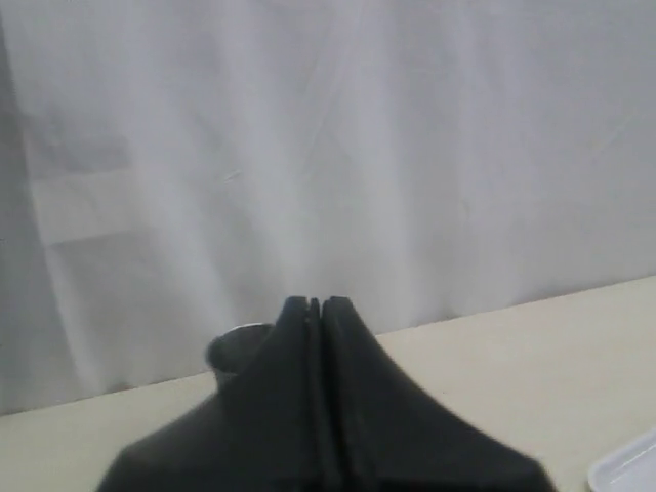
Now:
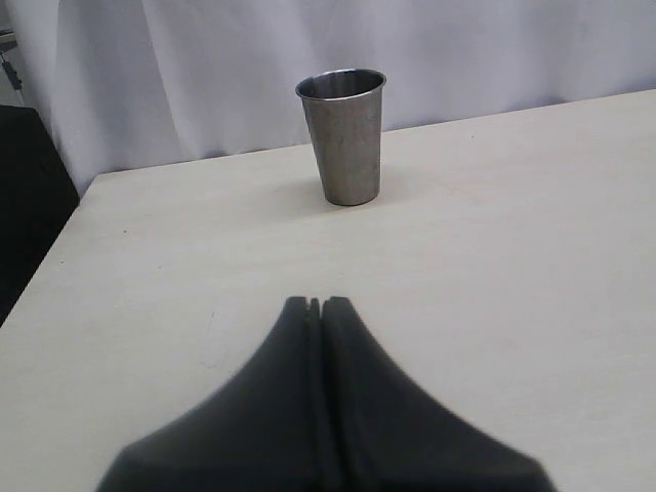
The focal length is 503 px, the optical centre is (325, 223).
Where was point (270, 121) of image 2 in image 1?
[178, 352]
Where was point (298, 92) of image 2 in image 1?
[207, 359]
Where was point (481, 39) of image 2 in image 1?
[379, 270]
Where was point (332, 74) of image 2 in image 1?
[241, 329]
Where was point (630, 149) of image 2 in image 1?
[517, 382]
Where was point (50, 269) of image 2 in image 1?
out of view
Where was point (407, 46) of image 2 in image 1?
[313, 278]
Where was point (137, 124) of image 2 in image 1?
[32, 366]
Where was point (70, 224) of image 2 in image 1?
out of view
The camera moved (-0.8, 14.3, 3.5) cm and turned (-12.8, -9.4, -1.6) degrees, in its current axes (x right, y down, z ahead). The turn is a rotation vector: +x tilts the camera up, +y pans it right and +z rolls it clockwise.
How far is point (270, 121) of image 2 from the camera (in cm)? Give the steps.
In image 1: (178, 352)
Lens distortion: small
Without the rotation = (178, 352) rotated by (12.8, 9.4, 1.6) degrees = (266, 232)
Parallax in y = 232 − 121 = 111 px
Pixels from centre = 232 − 223 = 9 px
Depth = (focal length × move down − pixels from centre × move ahead) / parallax = (503 × 14.3 − 9 × 3.5) / 111 = (7192.9 − 31.5) / 111 = 7161.4 / 111 = 64.5 cm
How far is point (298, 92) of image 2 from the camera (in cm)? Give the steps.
In image 1: (207, 359)
Lens distortion: small
Without the rotation = (207, 359) rotated by (12.8, 9.4, 1.6) degrees = (292, 239)
Parallax in y = 239 − 92 = 147 px
Pixels from centre = 239 − 223 = 16 px
Depth = (focal length × move down − pixels from centre × move ahead) / parallax = (503 × 14.3 − 16 × 3.5) / 147 = (7192.9 − 56) / 147 = 7136.9 / 147 = 48.6 cm
